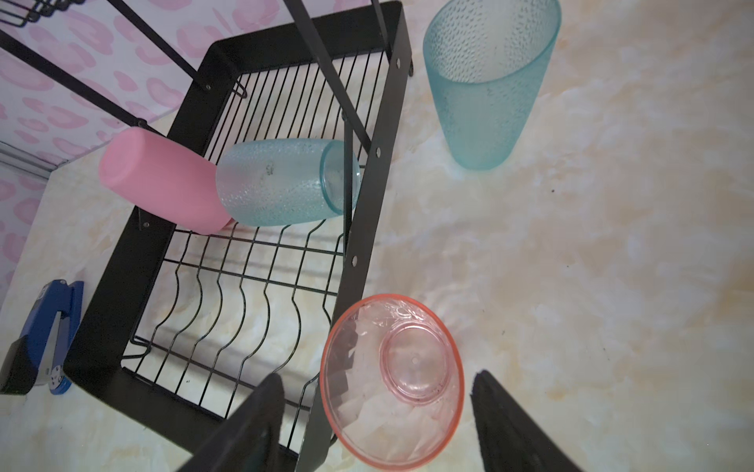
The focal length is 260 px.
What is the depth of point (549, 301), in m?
0.208
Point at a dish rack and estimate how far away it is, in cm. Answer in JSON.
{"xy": [208, 312], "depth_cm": 31.3}
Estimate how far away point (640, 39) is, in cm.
24.4
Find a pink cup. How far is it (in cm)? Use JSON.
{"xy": [153, 171], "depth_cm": 24.1}
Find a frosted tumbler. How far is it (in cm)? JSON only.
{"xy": [488, 40], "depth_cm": 20.2}
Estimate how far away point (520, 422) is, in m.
0.068
